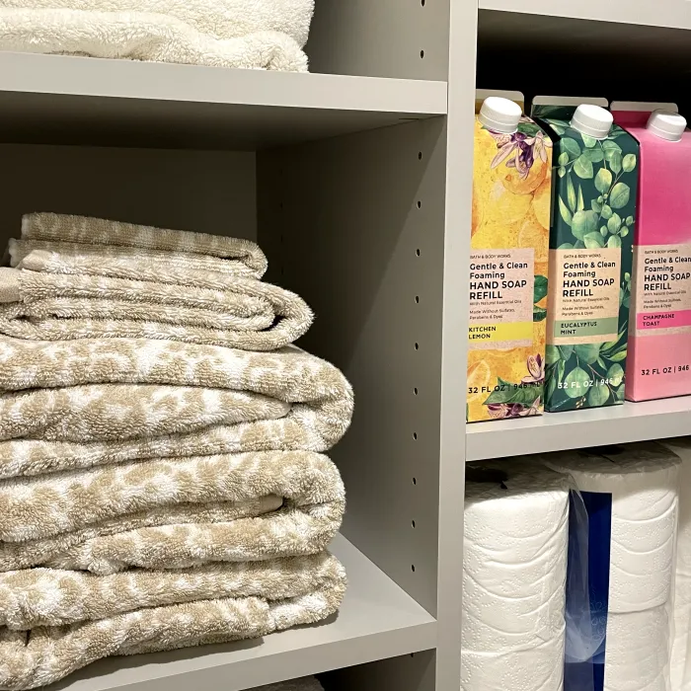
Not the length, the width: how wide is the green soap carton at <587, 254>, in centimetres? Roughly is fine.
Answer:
About 6 cm.
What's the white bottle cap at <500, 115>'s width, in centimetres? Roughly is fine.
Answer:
About 3 cm.
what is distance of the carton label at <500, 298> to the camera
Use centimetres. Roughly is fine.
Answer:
About 92 cm.
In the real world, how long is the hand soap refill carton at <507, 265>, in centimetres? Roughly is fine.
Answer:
About 24 cm.
